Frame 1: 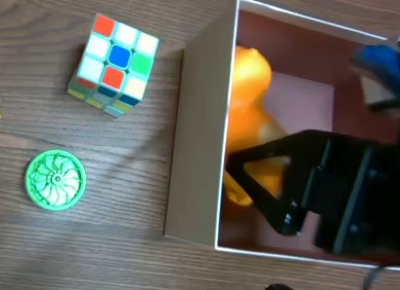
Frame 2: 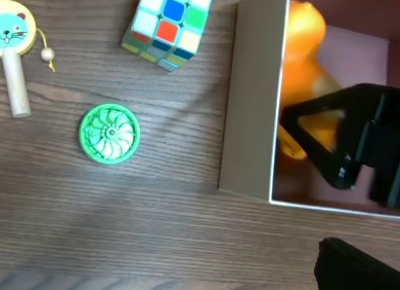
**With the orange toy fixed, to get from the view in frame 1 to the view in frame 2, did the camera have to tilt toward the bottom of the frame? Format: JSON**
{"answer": "yes"}

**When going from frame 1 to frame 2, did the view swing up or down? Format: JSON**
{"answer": "down"}

